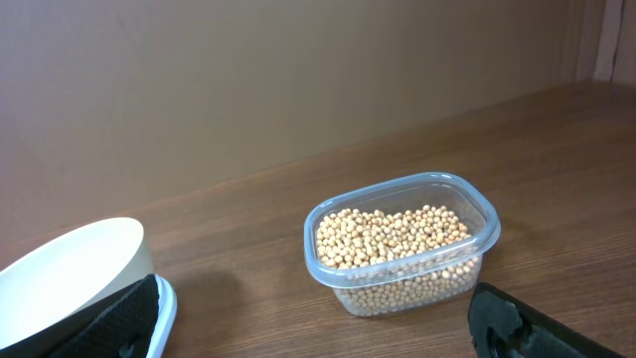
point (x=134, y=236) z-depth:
32.8 centimetres
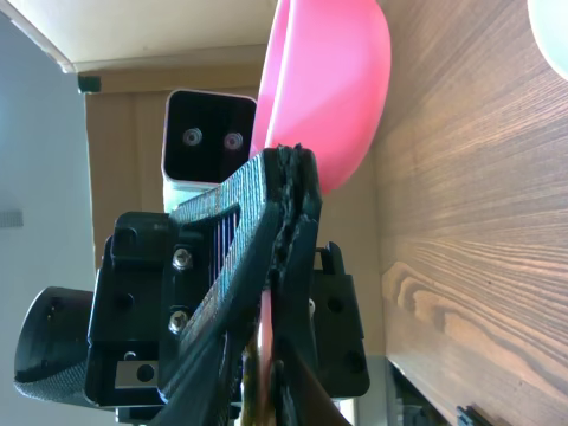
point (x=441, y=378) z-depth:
65.7 centimetres
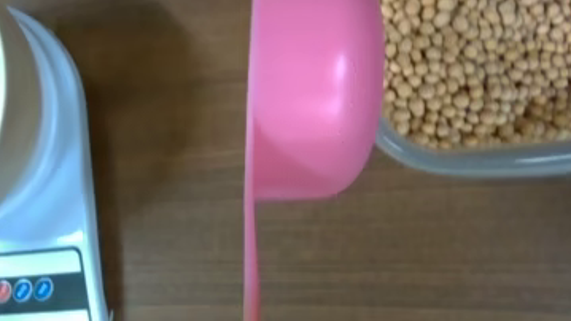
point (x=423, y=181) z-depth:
30.1 centimetres
